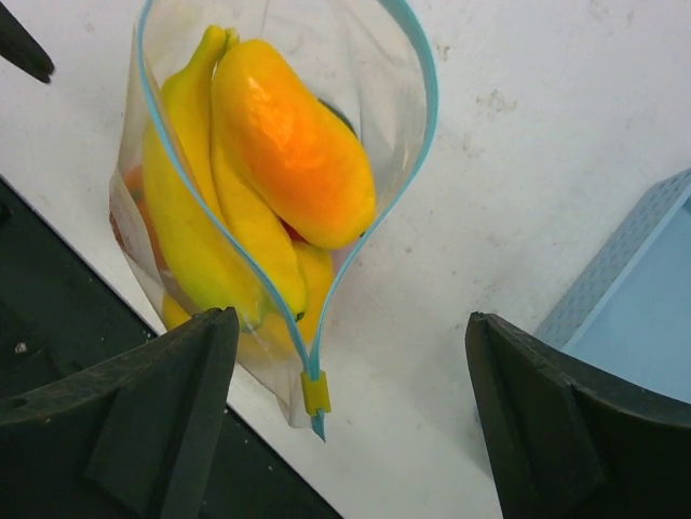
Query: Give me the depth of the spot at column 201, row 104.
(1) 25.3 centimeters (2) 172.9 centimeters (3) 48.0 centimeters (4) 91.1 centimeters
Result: 1
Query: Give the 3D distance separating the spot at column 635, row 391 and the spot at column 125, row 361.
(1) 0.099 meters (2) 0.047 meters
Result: 1
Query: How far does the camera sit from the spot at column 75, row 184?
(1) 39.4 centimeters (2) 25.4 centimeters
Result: 1
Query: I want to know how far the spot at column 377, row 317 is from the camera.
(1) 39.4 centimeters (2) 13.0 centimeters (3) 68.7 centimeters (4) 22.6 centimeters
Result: 1
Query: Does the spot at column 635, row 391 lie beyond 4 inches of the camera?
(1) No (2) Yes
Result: 1
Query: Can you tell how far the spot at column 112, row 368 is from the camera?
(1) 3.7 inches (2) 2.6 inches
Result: 1
